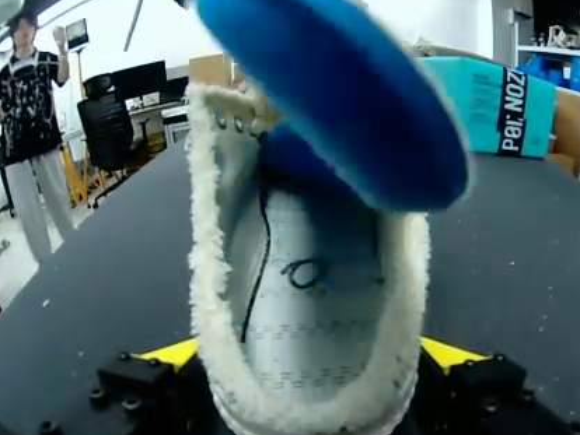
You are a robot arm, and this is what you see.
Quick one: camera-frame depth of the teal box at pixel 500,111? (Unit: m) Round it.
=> 0.34 m
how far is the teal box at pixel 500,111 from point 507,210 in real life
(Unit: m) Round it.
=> 0.24 m
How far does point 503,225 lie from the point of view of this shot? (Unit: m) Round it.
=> 0.19 m
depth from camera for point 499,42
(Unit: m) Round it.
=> 2.54 m
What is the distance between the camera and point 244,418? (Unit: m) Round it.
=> 0.06 m
